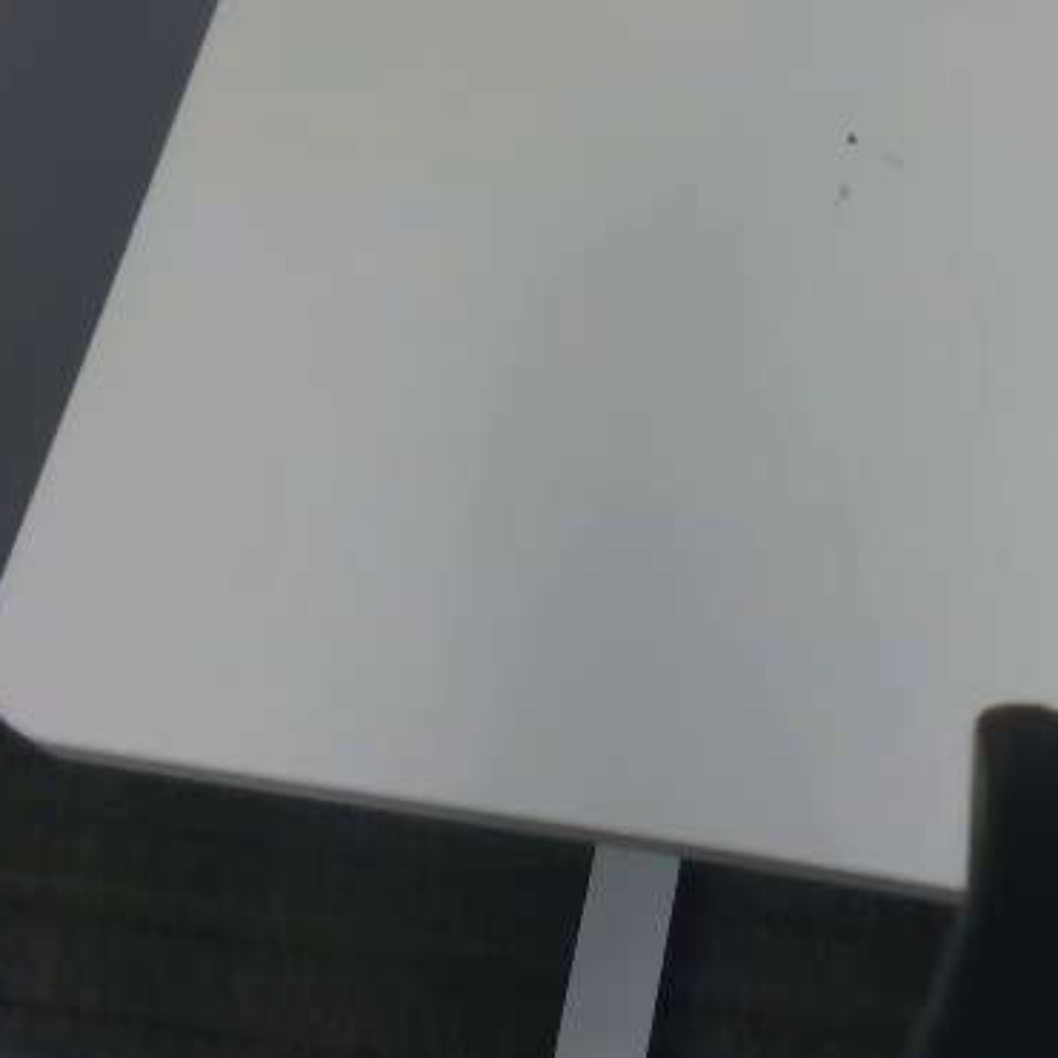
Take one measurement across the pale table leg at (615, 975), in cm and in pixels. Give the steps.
Actual span: about 5.8 cm
Edges: (572, 968), (657, 983)
Span in the image = sqrt((657 - 572)^2 + (983 - 968)^2) = 86 px
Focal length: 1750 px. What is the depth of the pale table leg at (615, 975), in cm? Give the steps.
Distance from the camera = focal length * actual span / span in the image = 1750 * 5.8 / 86 = 118.0 cm
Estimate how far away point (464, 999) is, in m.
1.202
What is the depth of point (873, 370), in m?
0.533
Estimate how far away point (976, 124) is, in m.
0.574
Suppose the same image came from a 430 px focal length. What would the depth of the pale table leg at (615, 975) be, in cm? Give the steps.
Distance from the camera = focal length * actual span / span in the image = 430 * 5.8 / 86 = 29.0 cm
